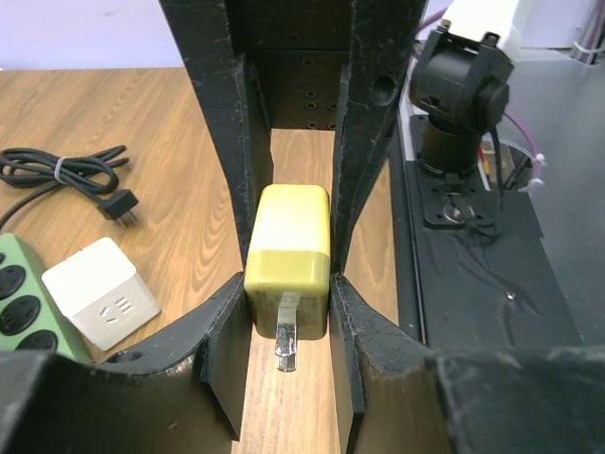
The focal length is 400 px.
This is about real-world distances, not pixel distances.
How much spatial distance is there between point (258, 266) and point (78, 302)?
0.792 ft

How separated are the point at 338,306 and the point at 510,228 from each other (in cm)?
34.8

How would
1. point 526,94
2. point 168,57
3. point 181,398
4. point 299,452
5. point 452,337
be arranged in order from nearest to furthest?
point 181,398 → point 299,452 → point 452,337 → point 526,94 → point 168,57

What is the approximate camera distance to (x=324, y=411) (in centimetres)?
29.0

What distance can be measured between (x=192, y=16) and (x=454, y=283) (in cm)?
31.4

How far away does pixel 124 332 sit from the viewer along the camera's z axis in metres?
0.336

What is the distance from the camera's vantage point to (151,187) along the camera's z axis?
1.564 feet

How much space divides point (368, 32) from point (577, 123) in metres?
0.521

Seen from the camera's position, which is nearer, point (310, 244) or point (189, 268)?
point (310, 244)

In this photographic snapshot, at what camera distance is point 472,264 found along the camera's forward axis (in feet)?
1.200

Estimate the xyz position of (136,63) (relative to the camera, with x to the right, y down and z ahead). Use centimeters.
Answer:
(-30.3, -29.7, 72.3)

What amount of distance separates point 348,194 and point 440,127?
1.012 feet

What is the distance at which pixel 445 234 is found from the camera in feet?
1.288

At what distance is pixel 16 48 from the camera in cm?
73.2

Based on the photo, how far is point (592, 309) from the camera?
12.93 inches

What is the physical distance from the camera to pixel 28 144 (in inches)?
21.94

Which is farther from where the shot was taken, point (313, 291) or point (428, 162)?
point (428, 162)

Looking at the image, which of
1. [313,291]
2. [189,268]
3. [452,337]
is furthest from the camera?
[189,268]

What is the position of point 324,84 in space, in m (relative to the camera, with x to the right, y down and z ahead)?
(0.009, -0.057, 0.160)

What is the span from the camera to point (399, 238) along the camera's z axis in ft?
1.304

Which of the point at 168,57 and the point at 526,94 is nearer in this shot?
the point at 526,94

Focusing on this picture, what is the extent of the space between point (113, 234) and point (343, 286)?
0.375 metres

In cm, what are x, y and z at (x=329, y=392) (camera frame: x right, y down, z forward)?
(2.1, 12.7, 30.0)
